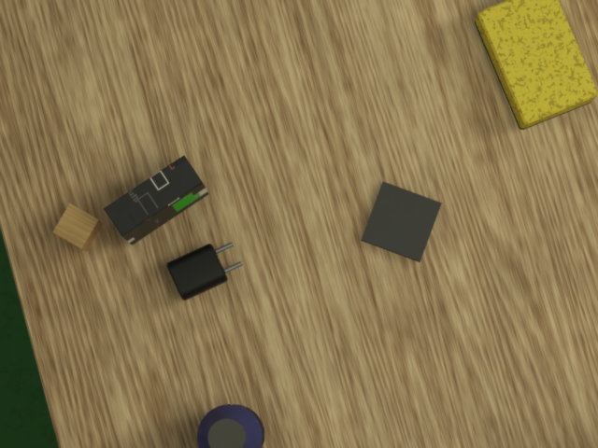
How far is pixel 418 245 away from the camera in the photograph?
55.98 inches

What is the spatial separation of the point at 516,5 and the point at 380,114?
0.154 m

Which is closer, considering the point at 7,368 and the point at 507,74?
the point at 507,74

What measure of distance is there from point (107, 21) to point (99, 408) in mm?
350

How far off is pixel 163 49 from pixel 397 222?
0.866 ft

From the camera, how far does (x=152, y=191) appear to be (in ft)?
4.476

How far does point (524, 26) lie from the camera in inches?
55.81

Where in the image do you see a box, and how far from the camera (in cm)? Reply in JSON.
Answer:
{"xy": [156, 201], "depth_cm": 136.3}

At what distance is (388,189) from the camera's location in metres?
1.428

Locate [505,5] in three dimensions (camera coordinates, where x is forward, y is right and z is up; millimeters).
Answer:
(1420, 182, 194)

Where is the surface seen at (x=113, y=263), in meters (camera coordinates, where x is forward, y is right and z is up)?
(1.433, -0.165, -0.035)

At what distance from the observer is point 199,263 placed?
1.407m

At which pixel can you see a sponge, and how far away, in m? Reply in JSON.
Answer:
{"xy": [535, 59], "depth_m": 1.414}

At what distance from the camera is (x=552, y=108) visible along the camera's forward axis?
1.409m

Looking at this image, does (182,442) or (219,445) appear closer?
(219,445)

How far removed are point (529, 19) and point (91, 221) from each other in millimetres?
425

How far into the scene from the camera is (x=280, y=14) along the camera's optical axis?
1457 mm

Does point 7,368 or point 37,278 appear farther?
point 7,368

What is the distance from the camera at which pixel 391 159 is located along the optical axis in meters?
1.440
